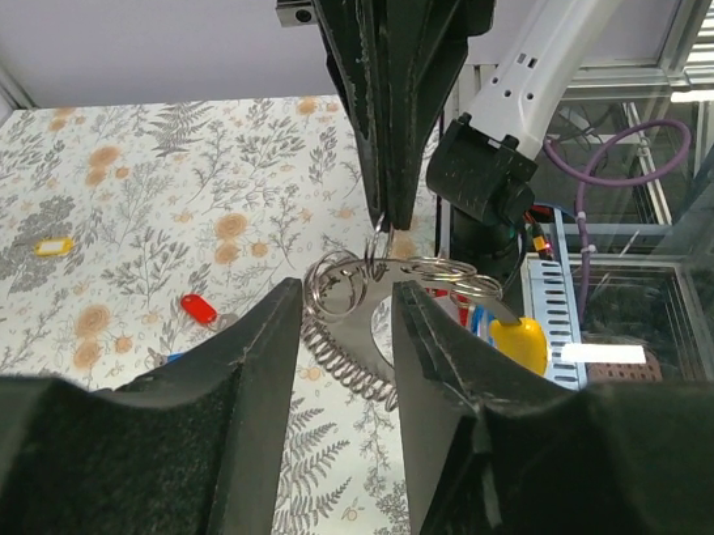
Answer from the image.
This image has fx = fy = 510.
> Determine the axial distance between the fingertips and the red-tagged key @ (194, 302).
203 mm.
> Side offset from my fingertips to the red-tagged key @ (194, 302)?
168 mm to the left.
